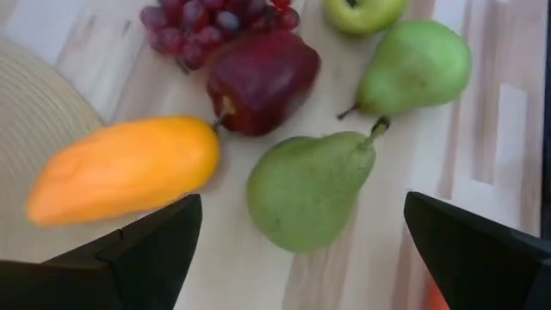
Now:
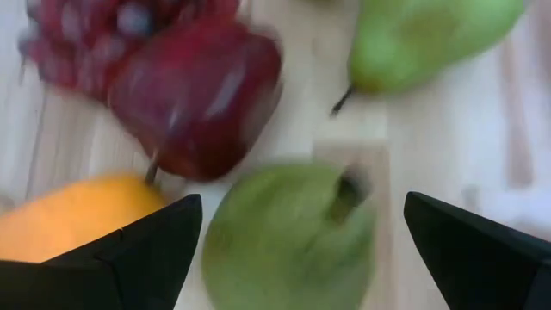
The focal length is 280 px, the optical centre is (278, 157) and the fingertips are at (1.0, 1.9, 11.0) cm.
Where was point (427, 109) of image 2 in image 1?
[399, 133]
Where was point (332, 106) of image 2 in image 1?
[338, 114]
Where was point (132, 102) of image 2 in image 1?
[225, 73]
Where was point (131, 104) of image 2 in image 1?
[224, 74]
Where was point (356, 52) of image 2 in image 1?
[364, 83]
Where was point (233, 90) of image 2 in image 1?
[287, 81]
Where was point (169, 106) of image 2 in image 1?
[248, 80]
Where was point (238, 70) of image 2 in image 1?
[295, 71]
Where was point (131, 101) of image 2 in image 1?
[224, 71]
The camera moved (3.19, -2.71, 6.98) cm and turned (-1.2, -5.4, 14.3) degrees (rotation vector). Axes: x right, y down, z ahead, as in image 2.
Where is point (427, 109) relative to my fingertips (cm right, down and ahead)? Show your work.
In image 1: (399, 133)
Lens distortion: small
Corrected for the turn = (399, 133) rotated by (1.2, 5.4, -14.3) degrees = (421, 92)
Shift in y = 92 - 109 = -17 px
Pixels from centre = 92 - 157 = -65 px
Depth = (focal length * move down - pixels from centre * move ahead) / shift = (280 * (-2.71) - (-65) * 6.98) / (-17) = (-758.8 - (-453.7)) / (-17) = -305.1 / (-17) = 17.9 cm
Right of the camera ~ 9.7 cm
Down from the camera ~ -3.1 cm
Offset = (right, down, depth) - fingertips = (9.7, -3.1, 17.9) - (1.0, 1.9, 11.0) = (8.7, -5.0, 6.9) cm
Between the fingers? no
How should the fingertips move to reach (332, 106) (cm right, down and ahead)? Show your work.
In image 1: (338, 114)
Lens distortion: small
Corrected for the turn = (338, 114) rotated by (1.2, 5.4, -14.3) degrees = (353, 90)
Shift in x = 353 - 332 = 21 px
Pixels from centre = 353 - 278 = 75 px
Depth = (focal length * move right - pixels from centre * move ahead) / shift = (280 * 3.19 - 75 * 6.98) / 21 = (893.2 - 523.5) / 21 = 369.7 / 21 = 17.6 cm
Right of the camera = (x - centre x) * depth / focal length = (332 - 278) * 17.6 / 280 = 3.4 cm
Down from the camera = (y - centre y) * depth / focal length = (106 - 157) * 17.6 / 280 = -3.2 cm
Offset = (right, down, depth) - fingertips = (3.4, -3.2, 17.6) - (1.0, 1.9, 11.0) = (2.4, -5.1, 6.6) cm
Between the fingers? no
